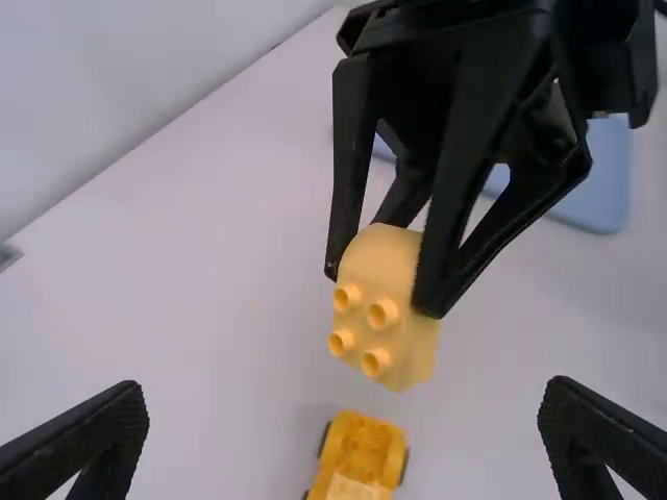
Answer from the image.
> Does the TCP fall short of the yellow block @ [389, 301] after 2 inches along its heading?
No.
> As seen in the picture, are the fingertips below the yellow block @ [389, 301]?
Yes.
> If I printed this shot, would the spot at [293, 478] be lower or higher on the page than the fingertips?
The spot at [293, 478] is lower in the shot.
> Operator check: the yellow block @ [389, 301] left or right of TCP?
Confirmed: right.
